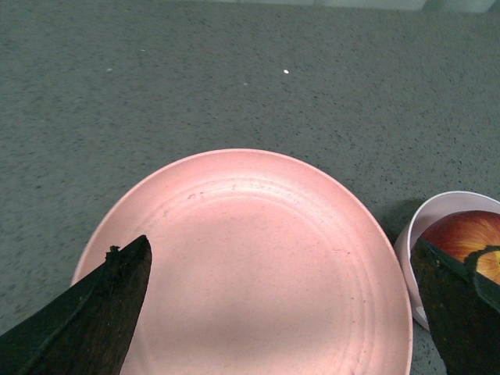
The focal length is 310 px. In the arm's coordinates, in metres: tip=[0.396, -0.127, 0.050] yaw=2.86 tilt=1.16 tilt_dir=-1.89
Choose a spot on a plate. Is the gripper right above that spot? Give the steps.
Plate: pixel (276, 277)
Where the gripper would land: (240, 339)
Offset right in the picture ≈ 0.026 m
Offset up in the picture ≈ 0.043 m
Picture right, in the arm's axes = (cos(yaw), sin(yaw)) = (cos(2.86), sin(2.86)) = (-0.961, 0.278)
Picture up, in the arm's axes = (-sin(yaw), cos(yaw)) = (-0.278, -0.961)
Move = offset right · picture right + offset up · picture up = 0.026 · (-0.961, 0.278) + 0.043 · (-0.278, -0.961) = (-0.037, -0.034) m
Target = tip + move = (0.396, -0.127) + (-0.037, -0.034) = (0.359, -0.161) m
Distance to move = √((-0.037)² + (-0.034)²) = 0.050 m
Lined up (within 0.02 m)? 0.050 ≥ 0.02, so no
